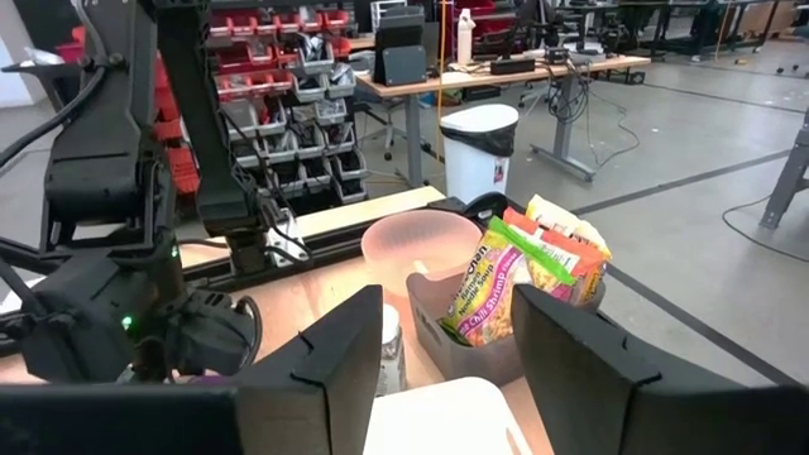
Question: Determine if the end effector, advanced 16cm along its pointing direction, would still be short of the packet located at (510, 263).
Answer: yes

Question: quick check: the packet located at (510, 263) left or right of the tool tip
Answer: right

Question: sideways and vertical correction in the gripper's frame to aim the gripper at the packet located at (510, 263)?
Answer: right: 10.2cm; down: 13.5cm

